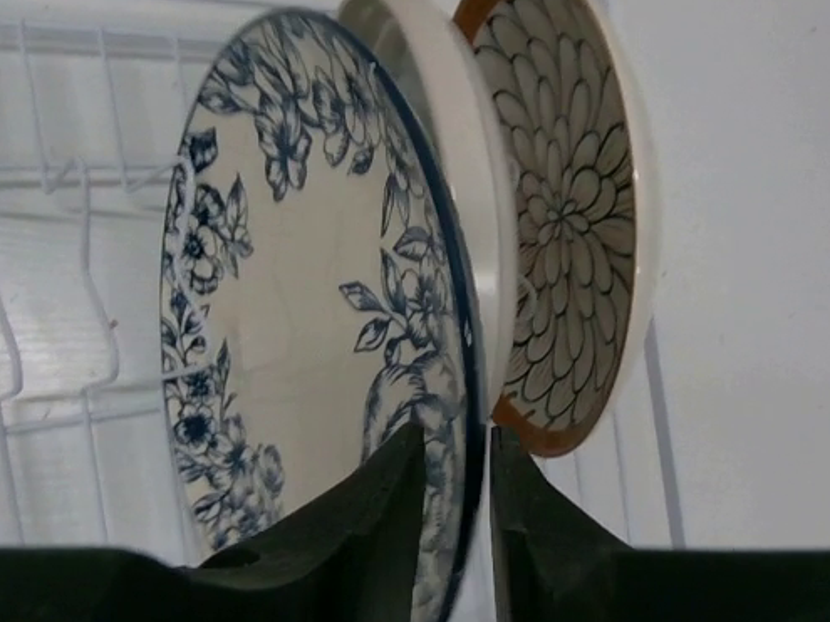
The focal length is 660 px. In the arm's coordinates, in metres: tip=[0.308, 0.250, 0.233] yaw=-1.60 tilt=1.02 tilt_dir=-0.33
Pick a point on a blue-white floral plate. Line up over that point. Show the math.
Blue-white floral plate: at (300, 294)
Going straight down, the gripper lands at: (455, 440)
Offset right in the image ≈ -0.021 m
Offset up in the image ≈ 0.044 m
Image right, in the arm's axes = (cos(yaw), sin(yaw)) = (cos(-1.60), sin(-1.60)) = (-0.029, -1.000)
Image up, in the arm's axes = (-sin(yaw), cos(yaw)) = (1.000, -0.029)
Move = offset right × image right + offset up × image up = -0.021 × (-0.029, -1.000) + 0.044 × (1.000, -0.029) = (0.045, 0.020) m
Goal = tip + move = (0.308, 0.250) + (0.045, 0.020) = (0.353, 0.270) m
Distance to move = √(0.045² + 0.020²) = 0.049 m
Lined up to begin with (within 0.02 m)? 0.049 ≥ 0.02, so no
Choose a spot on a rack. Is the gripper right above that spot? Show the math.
Rack: at (31, 210)
Going straight down, the gripper lands at: (455, 440)
Offset right in the image ≈ -0.122 m
Offset up in the image ≈ 0.095 m
Image right, in the arm's axes = (cos(yaw), sin(yaw)) = (cos(-1.60), sin(-1.60)) = (-0.029, -1.000)
Image up, in the arm's axes = (-sin(yaw), cos(yaw)) = (1.000, -0.029)
Move = offset right × image right + offset up × image up = -0.122 × (-0.029, -1.000) + 0.095 × (1.000, -0.029) = (0.099, 0.119) m
Goal = tip + move = (0.308, 0.250) + (0.099, 0.119) = (0.407, 0.369) m
Distance to move = √(0.099² + 0.119²) = 0.155 m
Lined up (within 0.02 m)? 0.155 ≥ 0.02, so no
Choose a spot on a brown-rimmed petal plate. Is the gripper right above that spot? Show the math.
Brown-rimmed petal plate: at (575, 210)
Going straight down, the gripper lands at: (455, 440)
Offset right in the image ≈ 0.095 m
Offset up in the image ≈ 0.092 m
Image right, in the arm's axes = (cos(yaw), sin(yaw)) = (cos(-1.60), sin(-1.60)) = (-0.029, -1.000)
Image up, in the arm's axes = (-sin(yaw), cos(yaw)) = (1.000, -0.029)
Move = offset right × image right + offset up × image up = 0.095 × (-0.029, -1.000) + 0.092 × (1.000, -0.029) = (0.089, -0.098) m
Goal = tip + move = (0.308, 0.250) + (0.089, -0.098) = (0.397, 0.152) m
Distance to move = √(0.089² + (-0.098)²) = 0.132 m
Lined up (within 0.02 m)? 0.132 ≥ 0.02, so no
